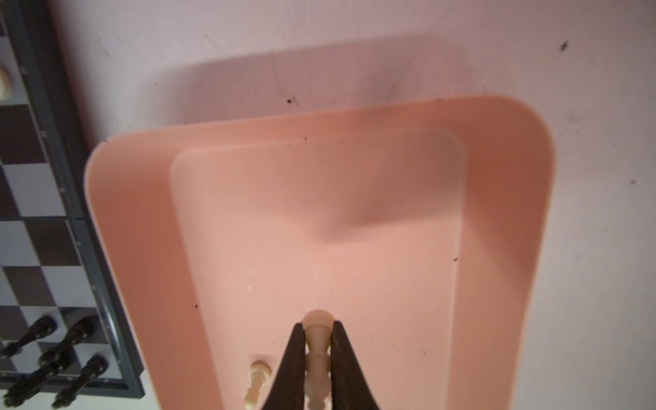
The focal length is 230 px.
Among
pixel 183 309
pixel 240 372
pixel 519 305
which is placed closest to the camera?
pixel 519 305

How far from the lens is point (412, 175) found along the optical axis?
125 mm

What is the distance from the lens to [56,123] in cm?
11.3

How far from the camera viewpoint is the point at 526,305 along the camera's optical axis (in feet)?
0.314

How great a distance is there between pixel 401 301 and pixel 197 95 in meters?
0.165

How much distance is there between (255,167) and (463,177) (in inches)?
4.46

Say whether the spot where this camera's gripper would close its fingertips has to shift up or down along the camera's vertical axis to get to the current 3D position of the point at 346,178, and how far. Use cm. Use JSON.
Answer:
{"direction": "up", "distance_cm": 6.4}

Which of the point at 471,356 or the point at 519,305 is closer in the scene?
the point at 519,305

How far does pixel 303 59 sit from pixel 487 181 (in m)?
0.107

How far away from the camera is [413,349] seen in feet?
0.503

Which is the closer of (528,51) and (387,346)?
(528,51)

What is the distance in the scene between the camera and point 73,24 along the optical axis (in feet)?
0.394

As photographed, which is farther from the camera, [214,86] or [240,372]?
[240,372]

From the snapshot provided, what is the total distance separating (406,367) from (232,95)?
19.5 centimetres

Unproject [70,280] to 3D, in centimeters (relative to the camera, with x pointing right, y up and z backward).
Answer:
(-15.0, -4.3, -14.0)

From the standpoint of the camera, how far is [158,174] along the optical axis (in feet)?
0.425

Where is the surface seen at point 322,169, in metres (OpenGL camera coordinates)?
(0.003, 0.018, -0.128)

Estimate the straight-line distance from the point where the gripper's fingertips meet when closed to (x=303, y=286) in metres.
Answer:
0.054

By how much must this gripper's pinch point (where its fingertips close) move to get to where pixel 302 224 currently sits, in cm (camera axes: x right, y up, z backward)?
(-0.7, 3.9, -4.3)

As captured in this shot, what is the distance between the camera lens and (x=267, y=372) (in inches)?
6.52

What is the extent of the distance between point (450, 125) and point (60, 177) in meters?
0.202

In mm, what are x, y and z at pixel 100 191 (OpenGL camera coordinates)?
(-97, 5, -103)

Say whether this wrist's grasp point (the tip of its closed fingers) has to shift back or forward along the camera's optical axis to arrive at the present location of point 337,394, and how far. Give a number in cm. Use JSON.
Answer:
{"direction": "back", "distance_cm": 3.2}

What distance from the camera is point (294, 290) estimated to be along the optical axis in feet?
0.489

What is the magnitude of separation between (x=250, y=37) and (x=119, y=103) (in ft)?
0.270

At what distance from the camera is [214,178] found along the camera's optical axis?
134 millimetres

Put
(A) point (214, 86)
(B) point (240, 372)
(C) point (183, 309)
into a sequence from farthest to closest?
1. (B) point (240, 372)
2. (C) point (183, 309)
3. (A) point (214, 86)
